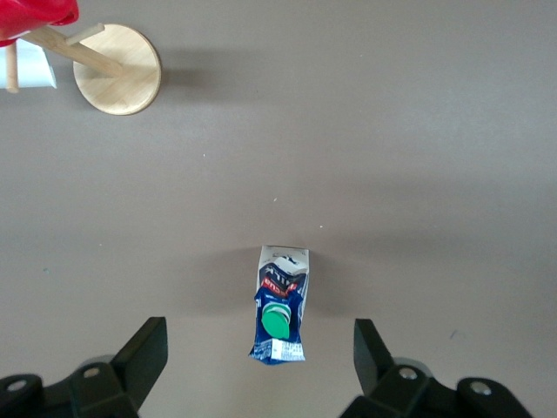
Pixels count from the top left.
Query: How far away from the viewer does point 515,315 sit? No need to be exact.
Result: 571 millimeters.
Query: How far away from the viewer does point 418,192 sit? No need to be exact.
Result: 531 millimeters.
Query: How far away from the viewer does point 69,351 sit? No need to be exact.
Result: 595 millimeters.
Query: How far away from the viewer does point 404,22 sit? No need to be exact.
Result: 484 millimeters.
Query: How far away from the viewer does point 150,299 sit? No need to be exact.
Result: 572 millimeters.
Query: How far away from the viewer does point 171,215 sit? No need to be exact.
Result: 543 millimeters.
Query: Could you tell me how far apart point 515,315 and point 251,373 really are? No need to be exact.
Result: 468 millimeters.
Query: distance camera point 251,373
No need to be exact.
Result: 600 millimeters.
